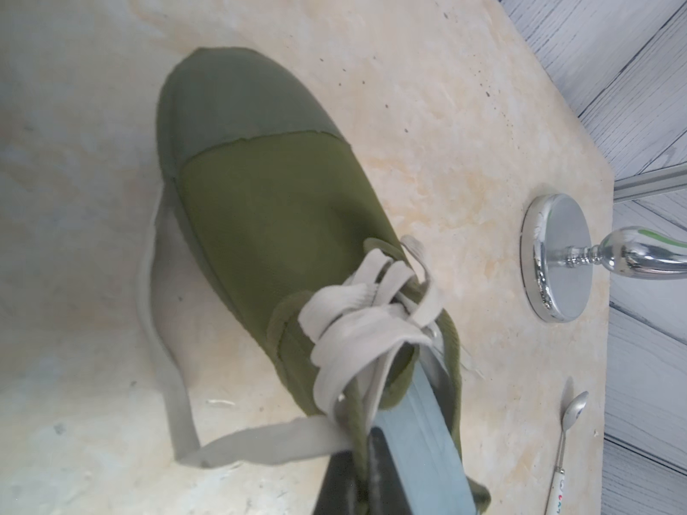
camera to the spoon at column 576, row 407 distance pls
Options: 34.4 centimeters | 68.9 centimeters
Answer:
34.4 centimeters
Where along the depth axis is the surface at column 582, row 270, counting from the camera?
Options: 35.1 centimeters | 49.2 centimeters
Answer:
35.1 centimeters
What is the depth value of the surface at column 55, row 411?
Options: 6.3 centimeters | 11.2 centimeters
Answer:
11.2 centimeters
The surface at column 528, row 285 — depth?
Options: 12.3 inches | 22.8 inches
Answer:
12.3 inches
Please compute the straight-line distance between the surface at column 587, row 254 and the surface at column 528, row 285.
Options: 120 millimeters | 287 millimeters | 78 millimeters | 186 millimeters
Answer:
78 millimeters
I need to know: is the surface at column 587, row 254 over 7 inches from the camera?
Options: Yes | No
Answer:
Yes
